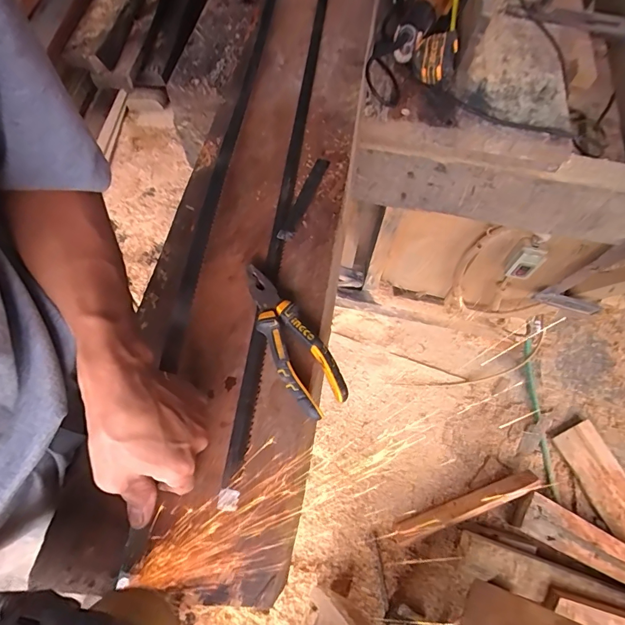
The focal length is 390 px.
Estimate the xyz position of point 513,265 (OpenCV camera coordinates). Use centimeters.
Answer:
(47.7, -11.1, 93.0)

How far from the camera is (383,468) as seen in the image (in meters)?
1.192

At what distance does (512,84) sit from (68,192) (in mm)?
708

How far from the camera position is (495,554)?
39.85 inches

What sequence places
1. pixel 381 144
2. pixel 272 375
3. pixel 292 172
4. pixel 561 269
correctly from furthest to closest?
pixel 561 269
pixel 381 144
pixel 292 172
pixel 272 375

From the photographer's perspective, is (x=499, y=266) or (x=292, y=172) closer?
(x=292, y=172)

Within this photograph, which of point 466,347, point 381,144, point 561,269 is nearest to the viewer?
point 381,144

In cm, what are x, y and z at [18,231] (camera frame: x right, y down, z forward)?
(-23.5, -6.5, 31.4)

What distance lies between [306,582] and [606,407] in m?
1.071

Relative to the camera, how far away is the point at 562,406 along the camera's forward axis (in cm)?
125.1

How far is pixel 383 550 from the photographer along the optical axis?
1097mm

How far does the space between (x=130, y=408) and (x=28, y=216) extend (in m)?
0.175

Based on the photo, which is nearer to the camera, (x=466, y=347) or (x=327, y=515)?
(x=327, y=515)

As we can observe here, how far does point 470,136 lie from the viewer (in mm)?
655

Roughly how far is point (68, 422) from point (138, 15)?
6.847 ft

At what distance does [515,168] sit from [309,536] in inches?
41.44

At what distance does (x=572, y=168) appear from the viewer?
26.72 inches

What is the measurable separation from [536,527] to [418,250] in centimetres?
82.5

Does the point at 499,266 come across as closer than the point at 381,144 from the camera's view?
No

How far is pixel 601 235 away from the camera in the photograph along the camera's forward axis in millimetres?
795

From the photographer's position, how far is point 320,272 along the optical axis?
1.505 feet

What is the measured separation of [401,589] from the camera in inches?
41.99

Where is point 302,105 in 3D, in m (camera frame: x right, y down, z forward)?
(-0.016, -0.314, 0.594)
